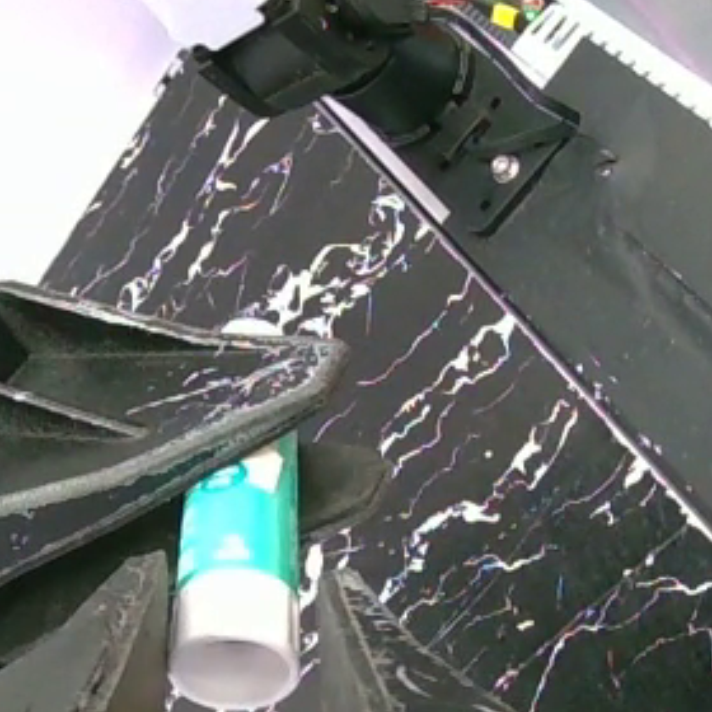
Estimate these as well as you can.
**Measured side to side, is the teal-and-white glue stick larger than 30 millimetres? Format: JSON**
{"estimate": false}

**Tell me the actual length of the teal-and-white glue stick. Report lengths in mm. No need to be exact. Format: JSON**
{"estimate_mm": 39}

